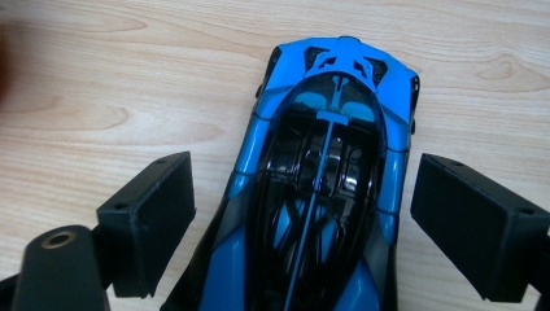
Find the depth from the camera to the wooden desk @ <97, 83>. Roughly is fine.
approximately 0.15 m

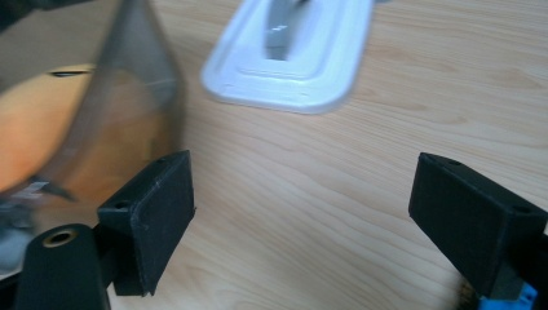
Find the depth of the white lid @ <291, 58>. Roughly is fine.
approximately 0.31 m

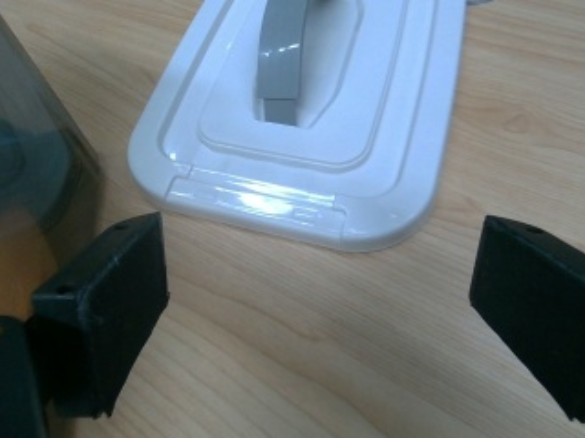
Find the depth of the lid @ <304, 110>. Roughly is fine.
approximately 0.22 m

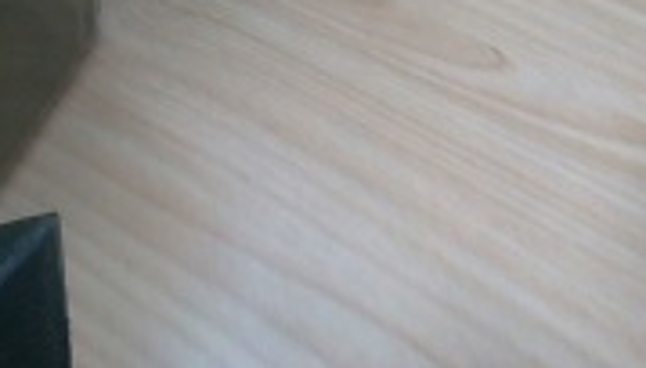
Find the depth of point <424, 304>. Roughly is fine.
approximately 0.18 m

